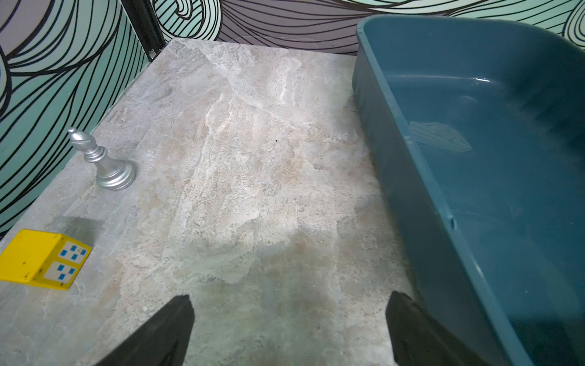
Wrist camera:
Query: In this picture, how far from the camera is the spot at pixel (361, 261)? Say it as you would aloud.
Result: Sixteen centimetres.
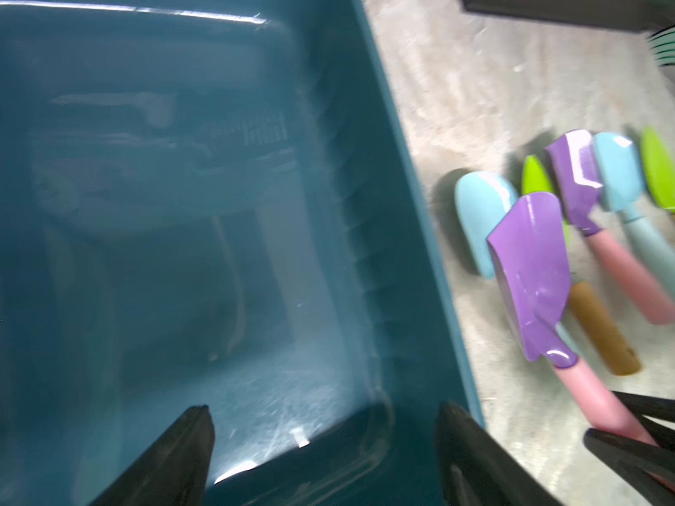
Query: In this picture, how far from the camera is the spot at pixel (179, 114)? Say it as you would aloud.
Result: Eighteen centimetres.
